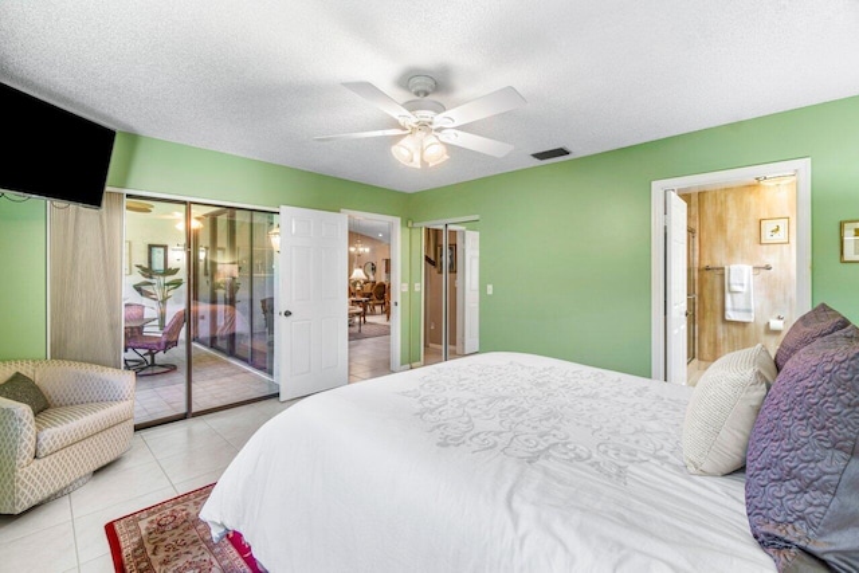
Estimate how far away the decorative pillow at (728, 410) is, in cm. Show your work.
Endpoints: (748, 347), (701, 475)
Actual size ≈ 38.6 cm
Size in pixels = √((748 - 701)² + (475 - 347)²) = 136 px
Focal length ≈ 380 px
Depth = focal length · actual size / size in pixels = 380 · 38.6 / 136 = 107.9 cm
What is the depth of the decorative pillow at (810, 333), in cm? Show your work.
Endpoints: (774, 362), (844, 316)
Actual size ≈ 29.8 cm
Size in pixels = √((844 - 774)² + (362 - 316)²) = 84 px
Depth = focal length · actual size / size in pixels = 380 · 29.8 / 84 = 134.8 cm
